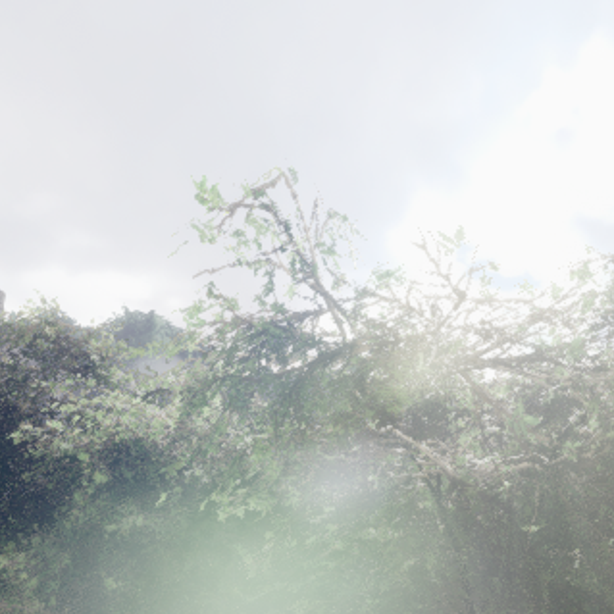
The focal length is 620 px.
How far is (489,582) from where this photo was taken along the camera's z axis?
3.93 meters

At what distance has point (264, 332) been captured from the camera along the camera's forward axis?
2916mm

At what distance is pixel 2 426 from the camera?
400 inches

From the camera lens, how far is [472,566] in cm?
397

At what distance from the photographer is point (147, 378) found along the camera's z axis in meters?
14.1

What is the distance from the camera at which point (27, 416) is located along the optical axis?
11.0 metres

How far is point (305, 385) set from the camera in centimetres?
268

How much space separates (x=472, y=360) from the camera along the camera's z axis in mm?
3153

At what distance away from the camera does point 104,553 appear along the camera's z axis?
18.8 ft
